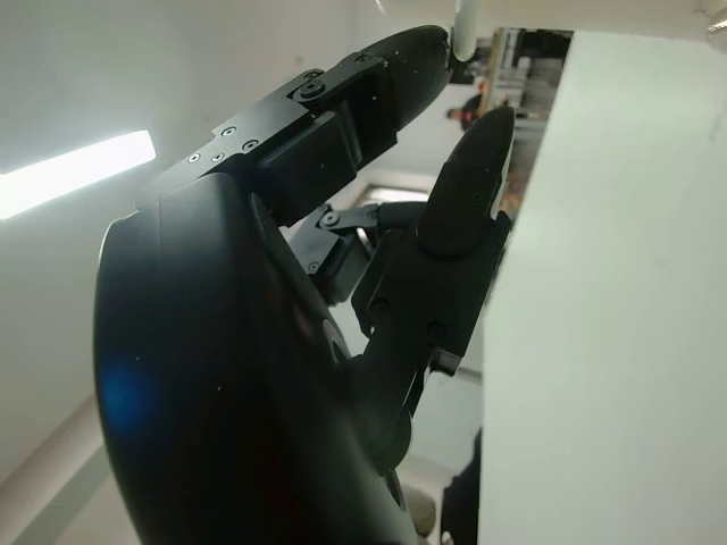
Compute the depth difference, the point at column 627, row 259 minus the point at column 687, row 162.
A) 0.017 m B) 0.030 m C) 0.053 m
C)
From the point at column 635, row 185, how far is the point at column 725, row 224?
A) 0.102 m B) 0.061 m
A)
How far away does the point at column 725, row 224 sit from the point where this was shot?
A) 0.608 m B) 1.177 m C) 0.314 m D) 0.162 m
D)
